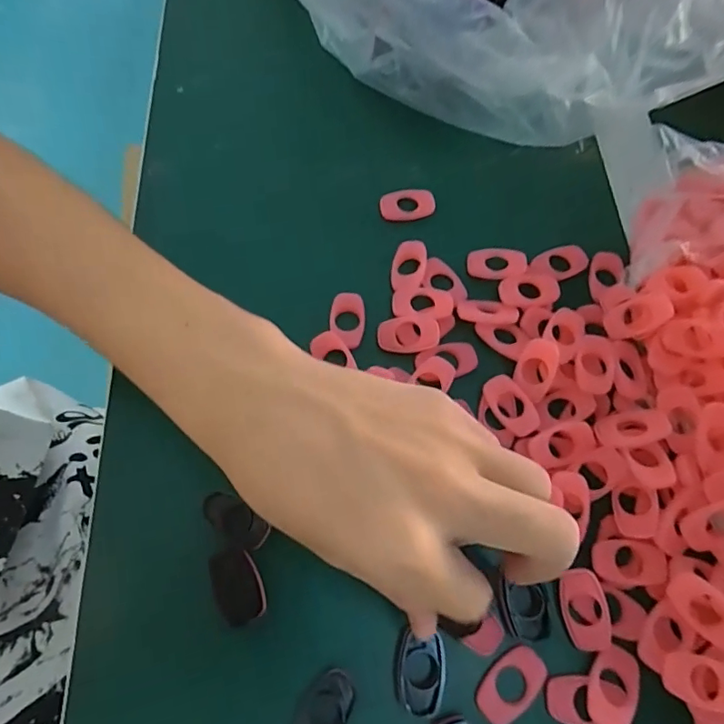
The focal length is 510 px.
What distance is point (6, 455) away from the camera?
0.311 m

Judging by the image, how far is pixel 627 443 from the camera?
0.240 meters

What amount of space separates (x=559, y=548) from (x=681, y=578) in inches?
4.16

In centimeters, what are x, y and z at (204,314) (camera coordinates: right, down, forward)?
(-5.9, -1.8, 19.1)

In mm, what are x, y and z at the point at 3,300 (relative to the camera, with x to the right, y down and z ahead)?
(-280, -48, 397)

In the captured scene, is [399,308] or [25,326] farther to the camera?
[25,326]

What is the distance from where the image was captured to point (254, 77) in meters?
0.367

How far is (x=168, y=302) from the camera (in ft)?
0.606

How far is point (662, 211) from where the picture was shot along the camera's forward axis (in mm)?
291

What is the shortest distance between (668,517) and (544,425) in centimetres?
6.6

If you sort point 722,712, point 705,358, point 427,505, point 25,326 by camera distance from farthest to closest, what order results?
point 25,326, point 705,358, point 722,712, point 427,505

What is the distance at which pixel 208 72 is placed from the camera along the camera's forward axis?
351 mm

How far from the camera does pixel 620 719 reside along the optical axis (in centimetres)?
20.4

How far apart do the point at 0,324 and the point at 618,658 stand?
1.522 feet

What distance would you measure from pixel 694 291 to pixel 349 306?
0.180 meters

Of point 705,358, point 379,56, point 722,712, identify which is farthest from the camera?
point 379,56

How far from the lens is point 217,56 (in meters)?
0.347

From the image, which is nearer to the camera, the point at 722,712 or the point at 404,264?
the point at 722,712

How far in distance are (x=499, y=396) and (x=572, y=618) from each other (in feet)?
0.339

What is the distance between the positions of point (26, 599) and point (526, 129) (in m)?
0.416

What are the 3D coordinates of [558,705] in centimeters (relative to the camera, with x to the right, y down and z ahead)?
(8.2, 14.3, 21.2)

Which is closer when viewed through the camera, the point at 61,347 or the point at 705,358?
the point at 705,358

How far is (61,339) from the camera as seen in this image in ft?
1.389
